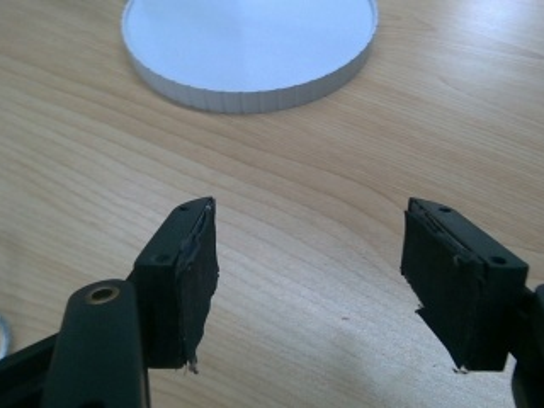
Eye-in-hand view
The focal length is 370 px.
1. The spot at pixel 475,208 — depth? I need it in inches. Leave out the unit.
7
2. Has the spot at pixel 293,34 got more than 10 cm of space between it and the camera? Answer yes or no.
yes
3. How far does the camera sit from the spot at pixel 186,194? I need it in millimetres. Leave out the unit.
185
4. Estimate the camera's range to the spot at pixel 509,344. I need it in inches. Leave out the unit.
3
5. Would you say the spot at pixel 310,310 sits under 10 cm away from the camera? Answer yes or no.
no
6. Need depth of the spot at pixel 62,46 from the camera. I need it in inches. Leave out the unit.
10
